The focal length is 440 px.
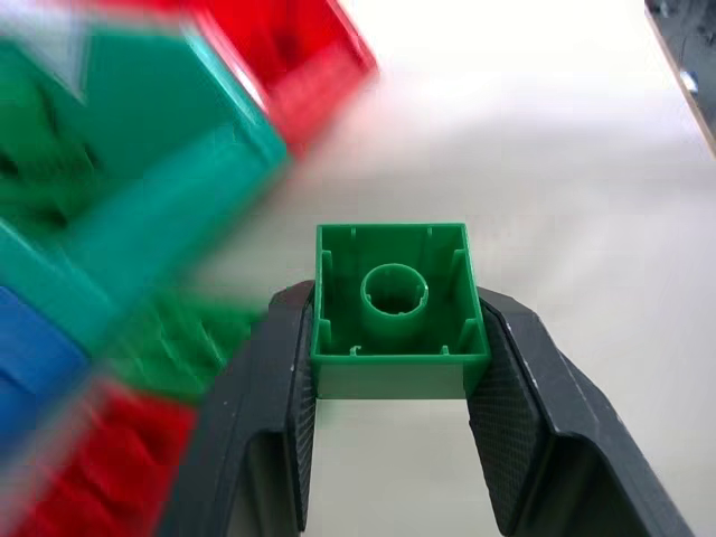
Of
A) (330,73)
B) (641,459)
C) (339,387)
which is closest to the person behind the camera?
(641,459)

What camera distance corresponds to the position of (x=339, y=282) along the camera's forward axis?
101 millimetres

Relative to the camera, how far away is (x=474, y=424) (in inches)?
3.26

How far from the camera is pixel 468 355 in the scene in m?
0.076

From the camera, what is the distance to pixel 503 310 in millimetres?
79

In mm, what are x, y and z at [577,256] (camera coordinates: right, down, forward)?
(95, -6, 187)

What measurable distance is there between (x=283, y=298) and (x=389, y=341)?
2.3cm

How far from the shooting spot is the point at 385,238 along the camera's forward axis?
0.095 m

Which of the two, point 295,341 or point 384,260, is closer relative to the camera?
point 295,341

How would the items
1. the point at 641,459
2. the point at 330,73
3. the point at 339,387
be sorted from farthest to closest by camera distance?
the point at 330,73 > the point at 339,387 > the point at 641,459

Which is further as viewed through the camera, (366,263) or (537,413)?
(366,263)

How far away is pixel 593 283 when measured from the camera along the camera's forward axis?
6.88 inches

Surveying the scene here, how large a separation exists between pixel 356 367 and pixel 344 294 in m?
0.025

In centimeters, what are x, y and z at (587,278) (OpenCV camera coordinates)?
(9.4, 0.3, 17.7)

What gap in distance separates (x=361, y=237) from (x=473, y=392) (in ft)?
0.127

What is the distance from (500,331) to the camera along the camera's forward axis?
0.075 metres

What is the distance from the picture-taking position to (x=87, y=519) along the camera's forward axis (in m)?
0.113

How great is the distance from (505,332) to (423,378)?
0.055ft

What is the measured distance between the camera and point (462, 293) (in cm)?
8.8

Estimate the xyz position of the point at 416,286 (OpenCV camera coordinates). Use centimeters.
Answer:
(1.3, 0.3, 9.2)

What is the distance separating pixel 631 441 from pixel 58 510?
135 millimetres

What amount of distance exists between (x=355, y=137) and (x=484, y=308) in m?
0.211
